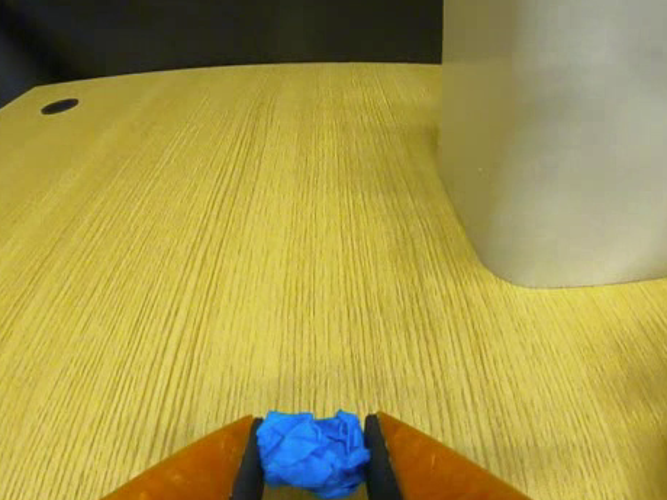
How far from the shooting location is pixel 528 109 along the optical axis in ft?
0.575

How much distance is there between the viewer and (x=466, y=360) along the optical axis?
0.192 meters

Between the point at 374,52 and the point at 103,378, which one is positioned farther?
the point at 374,52

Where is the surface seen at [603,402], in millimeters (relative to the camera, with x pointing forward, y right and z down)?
(169, 119, 76)

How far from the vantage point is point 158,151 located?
1.155 feet

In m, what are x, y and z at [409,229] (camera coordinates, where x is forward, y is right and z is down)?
(0.269, 0.045, -0.013)

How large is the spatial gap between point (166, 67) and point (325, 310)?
0.547 meters

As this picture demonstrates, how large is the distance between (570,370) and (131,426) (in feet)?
0.622

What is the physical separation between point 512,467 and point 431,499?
76 mm

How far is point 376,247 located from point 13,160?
349 mm

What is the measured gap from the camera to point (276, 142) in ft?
1.191

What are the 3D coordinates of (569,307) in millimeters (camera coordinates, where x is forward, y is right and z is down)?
(216, 122, 34)

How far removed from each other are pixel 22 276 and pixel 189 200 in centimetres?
12.1

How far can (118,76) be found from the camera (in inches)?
22.33

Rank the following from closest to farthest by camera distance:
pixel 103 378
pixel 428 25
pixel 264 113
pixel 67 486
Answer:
pixel 67 486, pixel 103 378, pixel 264 113, pixel 428 25

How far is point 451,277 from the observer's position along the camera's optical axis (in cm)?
23.6

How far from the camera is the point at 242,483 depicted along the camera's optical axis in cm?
10.2

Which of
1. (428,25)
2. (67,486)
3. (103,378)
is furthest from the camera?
(428,25)

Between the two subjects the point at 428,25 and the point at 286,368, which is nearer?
the point at 286,368

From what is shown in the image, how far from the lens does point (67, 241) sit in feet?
0.829

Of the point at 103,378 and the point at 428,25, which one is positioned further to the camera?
the point at 428,25

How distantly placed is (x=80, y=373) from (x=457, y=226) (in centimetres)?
22.4

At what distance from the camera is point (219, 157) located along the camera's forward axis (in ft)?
1.122
